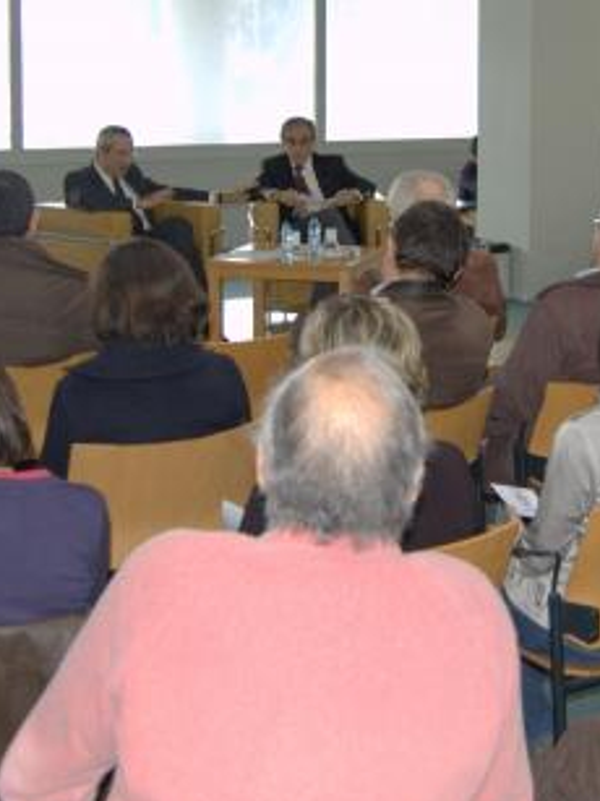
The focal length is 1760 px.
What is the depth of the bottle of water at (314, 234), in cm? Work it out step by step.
Endpoints: (315, 215), (315, 258)
Physical size ≈ 20.5 cm
Size in the image = 258 - 215 = 43 px
Distance from the camera = focal length * physical size / size in the image = 1760 * 20.5 / 43 = 839.1 cm
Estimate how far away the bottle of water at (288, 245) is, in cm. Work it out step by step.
Endpoints: (289, 223), (288, 263)
Physical size ≈ 19.3 cm
Size in the image = sqrt((289 - 288)^2 + (263 - 223)^2) = 40 px
Distance from the camera = focal length * physical size / size in the image = 1760 * 19.3 / 40 = 849.2 cm
